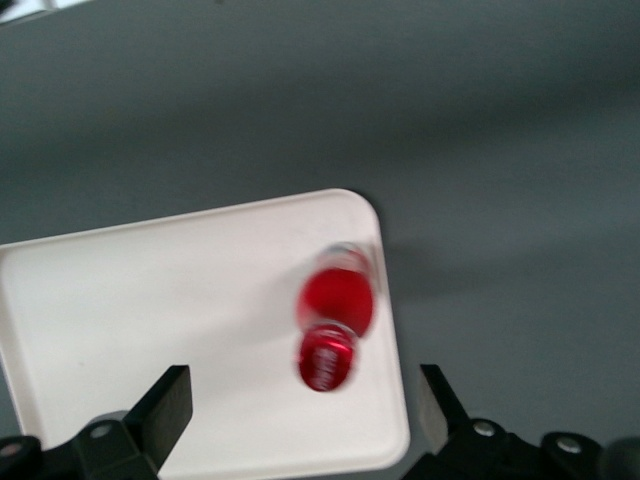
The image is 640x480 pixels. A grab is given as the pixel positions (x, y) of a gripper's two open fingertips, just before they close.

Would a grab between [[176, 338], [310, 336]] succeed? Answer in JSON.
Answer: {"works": false, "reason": "finger_hits_object"}

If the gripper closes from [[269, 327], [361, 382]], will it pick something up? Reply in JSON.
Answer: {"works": true}

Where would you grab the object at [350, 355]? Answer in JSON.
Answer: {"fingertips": [[281, 334], [374, 339]]}

